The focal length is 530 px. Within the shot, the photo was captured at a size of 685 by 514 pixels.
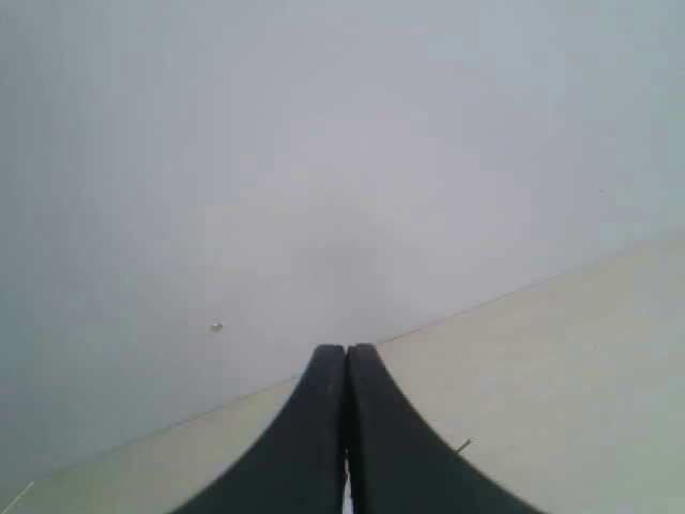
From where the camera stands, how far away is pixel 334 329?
29.07 inches

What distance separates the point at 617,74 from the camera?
0.59 metres

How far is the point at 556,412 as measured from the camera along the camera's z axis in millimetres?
451

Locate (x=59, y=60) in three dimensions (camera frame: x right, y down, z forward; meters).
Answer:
(-0.334, -0.209, 0.634)

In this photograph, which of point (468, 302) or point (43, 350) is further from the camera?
point (43, 350)

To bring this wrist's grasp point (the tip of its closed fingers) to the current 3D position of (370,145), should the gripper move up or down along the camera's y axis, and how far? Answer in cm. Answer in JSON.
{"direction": "up", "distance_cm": 14.4}

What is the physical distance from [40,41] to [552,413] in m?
0.68

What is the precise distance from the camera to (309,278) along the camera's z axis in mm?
713

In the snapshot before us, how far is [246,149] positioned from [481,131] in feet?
0.93

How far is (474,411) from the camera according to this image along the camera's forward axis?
0.50 m

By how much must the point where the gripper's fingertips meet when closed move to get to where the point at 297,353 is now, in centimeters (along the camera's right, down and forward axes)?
(-6.4, 13.6, 63.9)

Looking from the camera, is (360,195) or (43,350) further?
(43,350)

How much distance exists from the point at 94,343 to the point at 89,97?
35.8cm

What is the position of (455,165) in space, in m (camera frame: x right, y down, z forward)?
(0.139, -0.086, 0.639)

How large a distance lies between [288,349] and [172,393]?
201 mm

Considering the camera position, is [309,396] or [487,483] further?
[309,396]

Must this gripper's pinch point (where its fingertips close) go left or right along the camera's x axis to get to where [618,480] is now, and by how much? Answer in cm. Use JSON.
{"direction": "right", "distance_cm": 18.8}

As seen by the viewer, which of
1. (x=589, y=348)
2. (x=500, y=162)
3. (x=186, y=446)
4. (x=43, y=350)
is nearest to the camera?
(x=589, y=348)

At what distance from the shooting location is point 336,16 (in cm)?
58.6

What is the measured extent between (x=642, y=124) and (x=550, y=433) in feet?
1.23

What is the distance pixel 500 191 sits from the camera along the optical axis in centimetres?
64.6

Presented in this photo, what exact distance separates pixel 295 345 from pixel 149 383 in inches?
9.49

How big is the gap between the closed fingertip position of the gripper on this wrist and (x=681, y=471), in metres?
0.34

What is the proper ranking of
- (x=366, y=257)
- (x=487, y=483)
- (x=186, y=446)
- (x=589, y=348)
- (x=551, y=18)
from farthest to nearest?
(x=186, y=446), (x=366, y=257), (x=551, y=18), (x=589, y=348), (x=487, y=483)

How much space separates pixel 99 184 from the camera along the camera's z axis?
69.0cm

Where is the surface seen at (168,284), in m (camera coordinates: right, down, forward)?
(-0.239, 0.067, 0.737)

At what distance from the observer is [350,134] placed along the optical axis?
635mm
